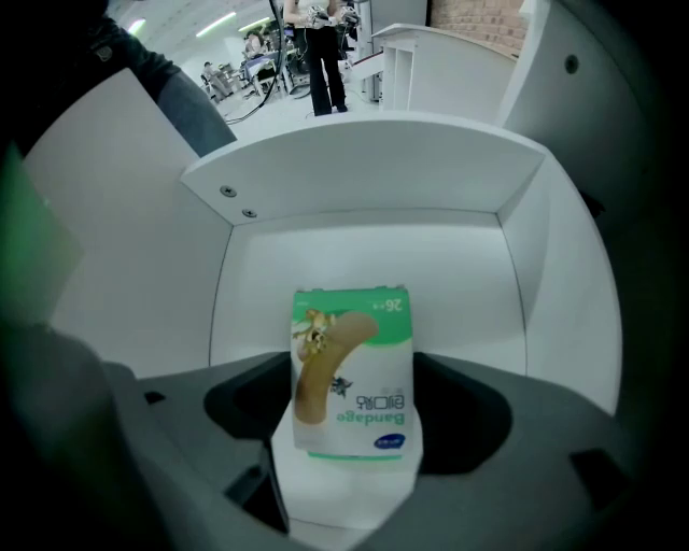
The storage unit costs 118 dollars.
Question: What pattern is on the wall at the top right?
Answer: A brick pattern

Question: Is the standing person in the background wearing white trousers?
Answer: No, the trousers are black.

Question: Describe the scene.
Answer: A gripper holds a small green and white box of bandages above a white, box-like compartment. Beyond it is a bright room with a person standing, others seated further back, and various equipment. Part of another person's clothing shows at the upper left.

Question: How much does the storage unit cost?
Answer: The storage unit costs 118 dollars.

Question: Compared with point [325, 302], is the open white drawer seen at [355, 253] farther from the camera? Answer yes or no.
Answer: Yes

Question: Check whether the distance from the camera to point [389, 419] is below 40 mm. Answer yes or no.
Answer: No

